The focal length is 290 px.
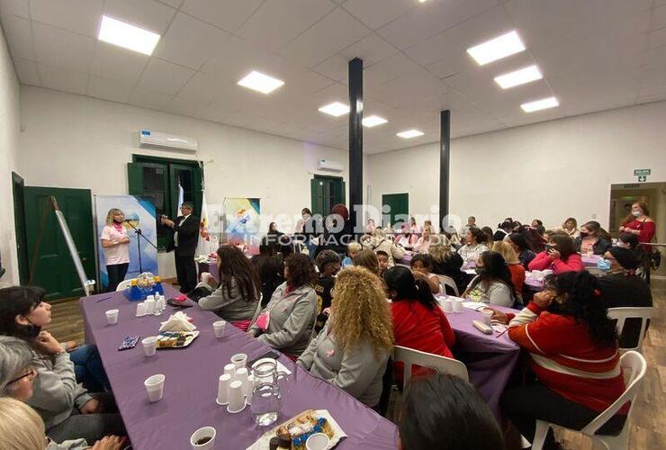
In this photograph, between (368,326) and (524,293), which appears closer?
(368,326)

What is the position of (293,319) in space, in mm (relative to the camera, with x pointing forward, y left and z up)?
(1997, 271, -657)

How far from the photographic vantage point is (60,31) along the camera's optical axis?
10.9 ft

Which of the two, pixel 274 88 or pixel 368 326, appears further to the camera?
pixel 274 88

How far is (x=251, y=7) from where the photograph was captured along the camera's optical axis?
3004 millimetres

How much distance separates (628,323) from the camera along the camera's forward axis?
2.31 meters

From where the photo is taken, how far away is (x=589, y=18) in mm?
3217

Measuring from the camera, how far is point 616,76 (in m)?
4.68

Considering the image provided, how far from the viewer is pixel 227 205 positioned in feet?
22.8

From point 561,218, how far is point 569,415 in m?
7.16

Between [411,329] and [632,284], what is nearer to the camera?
[411,329]

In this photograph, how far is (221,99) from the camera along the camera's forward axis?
5.42 meters

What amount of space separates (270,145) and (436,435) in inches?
314

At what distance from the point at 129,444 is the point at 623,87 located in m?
7.96

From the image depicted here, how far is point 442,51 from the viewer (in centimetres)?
389

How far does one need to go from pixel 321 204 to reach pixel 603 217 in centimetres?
711

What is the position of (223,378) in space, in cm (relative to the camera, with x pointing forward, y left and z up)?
(125, 47, -67)

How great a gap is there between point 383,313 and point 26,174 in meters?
6.22

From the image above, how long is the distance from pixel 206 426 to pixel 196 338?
838mm

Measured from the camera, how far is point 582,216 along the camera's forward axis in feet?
22.3

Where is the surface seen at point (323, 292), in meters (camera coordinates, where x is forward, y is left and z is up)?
(2.41, 0.08, -0.57)

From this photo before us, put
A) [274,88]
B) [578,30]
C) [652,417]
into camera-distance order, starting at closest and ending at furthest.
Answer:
[652,417] < [578,30] < [274,88]

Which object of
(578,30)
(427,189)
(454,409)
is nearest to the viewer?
(454,409)
